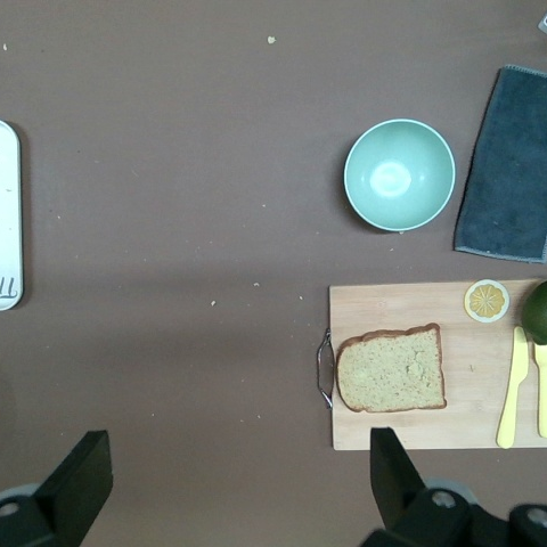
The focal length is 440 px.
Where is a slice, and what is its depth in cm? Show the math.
Position in the image: (388, 369)
Edges: (338, 374), (441, 365)
Span in the image = sqrt((441 - 338)**2 + (374 - 365)**2) = 103 px
Real span ~ 14.0 cm
Depth = focal length * real span / span in the image = 440 * 14.0 / 103 = 59.8 cm
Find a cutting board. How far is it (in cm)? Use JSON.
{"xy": [476, 348], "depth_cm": 59.4}
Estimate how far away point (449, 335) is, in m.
0.594
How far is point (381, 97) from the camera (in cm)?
56.8
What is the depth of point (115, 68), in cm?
58.1
